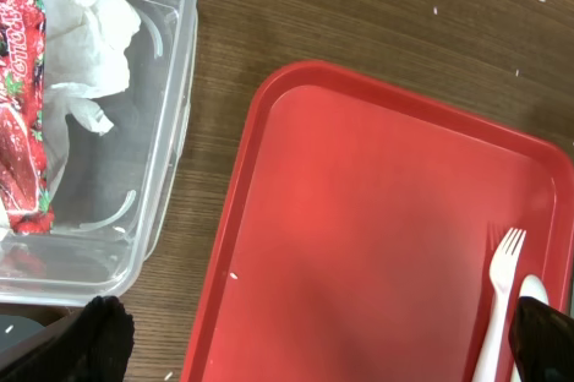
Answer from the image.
Could you tell me how far to the left or right the textured red tray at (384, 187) is from the fingers? Right: 5.0 cm
Could you tell me how far to the left or right the white plastic fork is from the fingers? Right: 16.2 cm
How much more forward travel do the fingers need to be level with the textured red tray? Roughly 20.4 cm
how much further does the gripper need to advance to be level with the white plastic fork Roughly 20.7 cm
